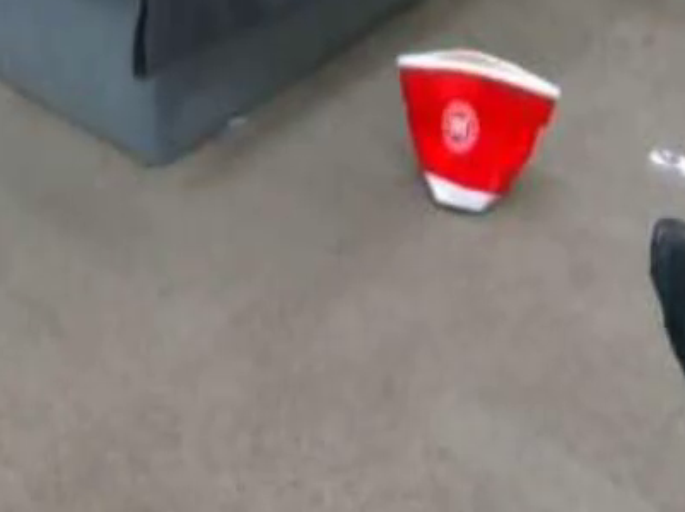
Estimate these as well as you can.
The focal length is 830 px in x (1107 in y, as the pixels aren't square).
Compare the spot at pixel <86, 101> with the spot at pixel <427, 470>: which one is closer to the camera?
spot at pixel <427, 470>
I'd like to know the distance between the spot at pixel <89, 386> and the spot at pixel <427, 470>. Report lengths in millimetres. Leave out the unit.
275
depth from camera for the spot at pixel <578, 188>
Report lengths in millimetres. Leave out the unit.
883
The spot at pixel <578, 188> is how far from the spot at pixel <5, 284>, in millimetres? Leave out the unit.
572
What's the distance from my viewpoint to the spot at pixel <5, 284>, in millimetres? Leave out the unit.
756
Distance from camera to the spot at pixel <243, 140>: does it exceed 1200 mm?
Nope.
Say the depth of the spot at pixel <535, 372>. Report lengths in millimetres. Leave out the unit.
693
